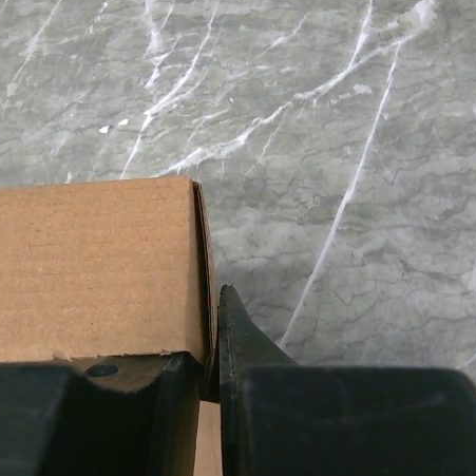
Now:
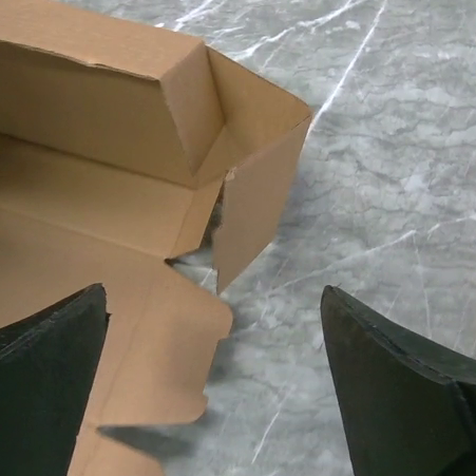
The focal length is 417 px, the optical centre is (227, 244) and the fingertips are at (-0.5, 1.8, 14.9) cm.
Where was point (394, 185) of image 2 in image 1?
[454, 285]
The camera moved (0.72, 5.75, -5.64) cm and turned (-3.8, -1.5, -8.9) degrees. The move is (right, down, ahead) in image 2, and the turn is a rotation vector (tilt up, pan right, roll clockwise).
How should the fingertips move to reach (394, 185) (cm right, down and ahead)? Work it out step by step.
In image 1: (454, 285)
Lens distortion: small
With the camera's turn undone = (454, 285) rotated by (3.8, 1.5, 8.9) degrees = (460, 293)
Shift in y = 293 - 185 = 108 px
Pixels from centre = 293 - 244 = 49 px
Depth = (focal length * move down - pixels from centre * move ahead) / shift = (417 * 5.75 - 49 * (-5.64)) / 108 = (2397.75 - (-276.36)) / 108 = 2674.11 / 108 = 24.8 cm
Right of the camera = (x - centre x) * depth / focal length = (394 - 227) * 24.8 / 417 = 9.9 cm
Down from the camera = (y - centre y) * depth / focal length = (185 - 244) * 24.8 / 417 = -3.5 cm
Offset = (right, down, depth) - fingertips = (9.9, -3.5, 24.8) - (-0.5, 1.8, 14.9) = (10.4, -5.3, 9.9) cm
If I closed now, would that point be between the fingertips? no
